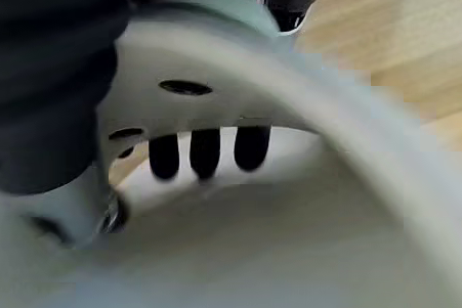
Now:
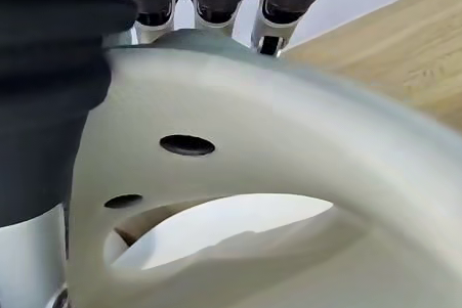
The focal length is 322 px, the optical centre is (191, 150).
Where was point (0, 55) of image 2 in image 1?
on the gripper
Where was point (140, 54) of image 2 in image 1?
moved
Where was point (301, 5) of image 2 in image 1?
on the gripper
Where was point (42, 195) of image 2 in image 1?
on the gripper
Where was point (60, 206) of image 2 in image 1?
on the gripper
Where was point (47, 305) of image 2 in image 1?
on the gripper
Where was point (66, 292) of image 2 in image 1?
on the gripper
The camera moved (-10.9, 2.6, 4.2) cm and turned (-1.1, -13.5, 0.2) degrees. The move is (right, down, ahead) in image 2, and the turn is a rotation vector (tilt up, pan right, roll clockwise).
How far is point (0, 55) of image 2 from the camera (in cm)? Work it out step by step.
Match in image 1: it moves with the camera, so can't triangulate
Estimated depth ~ 4.9 cm
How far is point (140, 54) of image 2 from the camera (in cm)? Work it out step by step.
Match in image 1: it moved, so can't triangulate
Estimated depth ~ 7.8 cm
